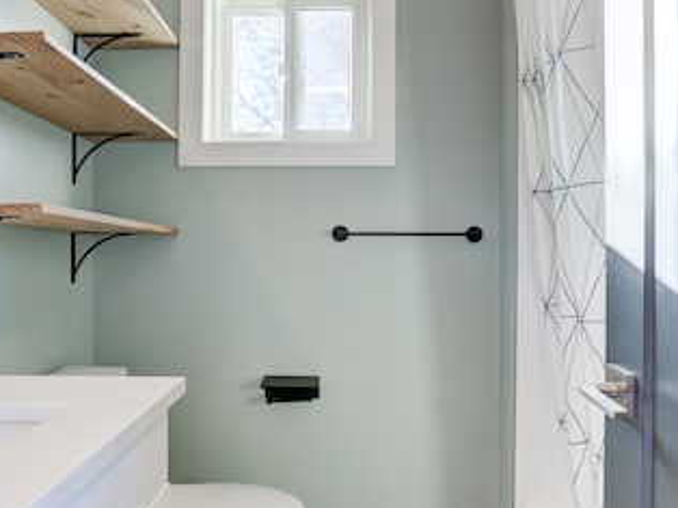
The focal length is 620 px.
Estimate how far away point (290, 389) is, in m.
2.119
